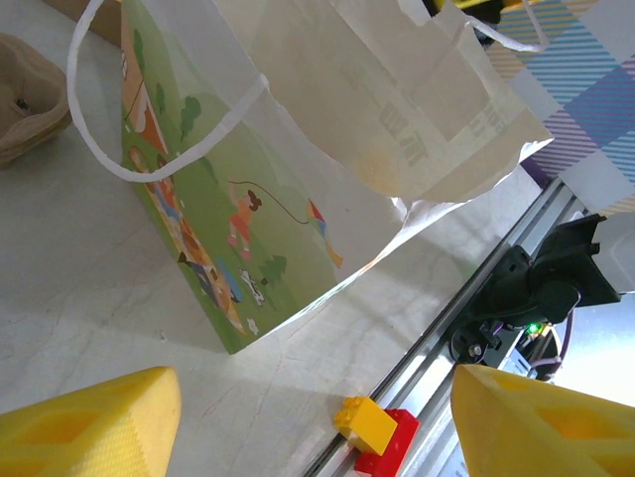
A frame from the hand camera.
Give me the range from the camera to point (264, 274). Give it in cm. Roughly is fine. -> 23
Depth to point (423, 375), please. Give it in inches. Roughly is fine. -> 16
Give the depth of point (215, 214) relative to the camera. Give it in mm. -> 244
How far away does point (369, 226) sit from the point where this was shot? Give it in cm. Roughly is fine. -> 14
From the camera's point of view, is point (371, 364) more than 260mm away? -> Yes.
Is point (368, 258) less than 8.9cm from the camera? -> No.
